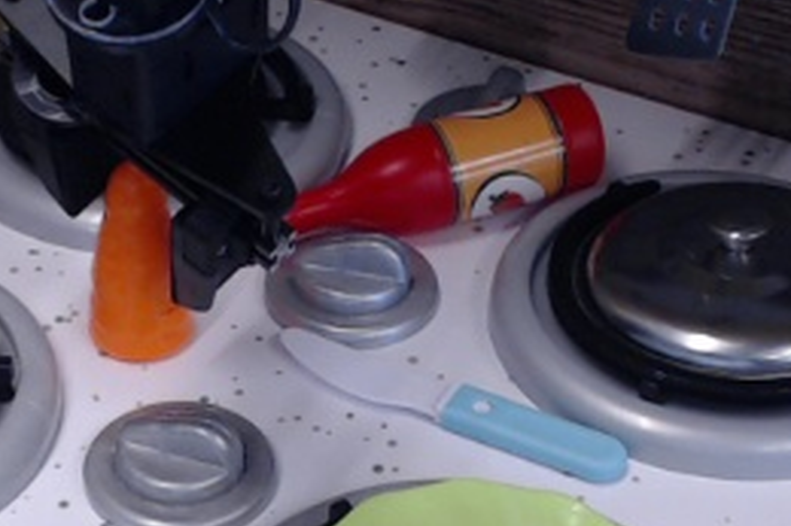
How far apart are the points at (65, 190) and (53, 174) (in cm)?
1.2
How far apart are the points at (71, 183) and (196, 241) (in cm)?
7.2
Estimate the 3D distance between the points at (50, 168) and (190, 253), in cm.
5.8
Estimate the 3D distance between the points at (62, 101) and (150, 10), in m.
0.083
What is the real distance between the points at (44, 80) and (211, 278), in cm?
6.9
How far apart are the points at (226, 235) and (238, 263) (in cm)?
4.5
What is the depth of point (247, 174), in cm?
46.2
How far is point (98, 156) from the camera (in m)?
0.535
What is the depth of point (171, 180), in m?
0.486
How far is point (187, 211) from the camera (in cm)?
47.8
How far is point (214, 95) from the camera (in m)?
0.471
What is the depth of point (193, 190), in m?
0.481
